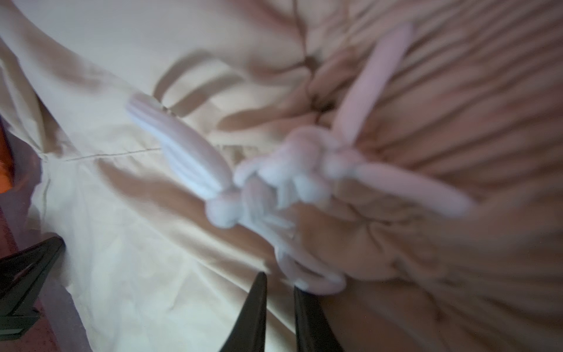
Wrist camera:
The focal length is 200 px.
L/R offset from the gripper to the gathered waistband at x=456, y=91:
Right by 4.6 centimetres
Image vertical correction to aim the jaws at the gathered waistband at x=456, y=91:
Up
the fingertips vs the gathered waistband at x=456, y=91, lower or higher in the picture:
Lower
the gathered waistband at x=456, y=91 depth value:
5.0 centimetres
